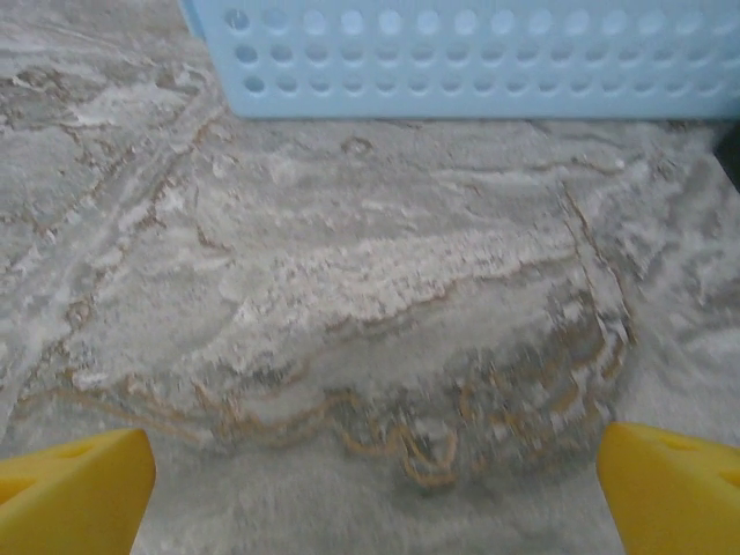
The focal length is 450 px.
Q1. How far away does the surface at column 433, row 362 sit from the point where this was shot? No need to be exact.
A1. The depth is 16 cm.

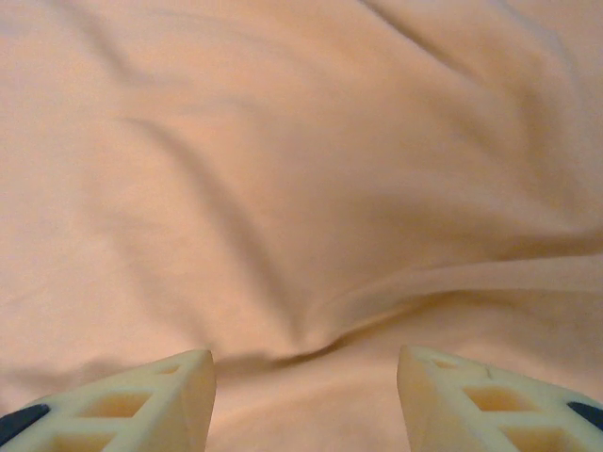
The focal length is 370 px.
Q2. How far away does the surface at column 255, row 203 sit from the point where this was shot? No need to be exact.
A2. The depth is 17 cm.

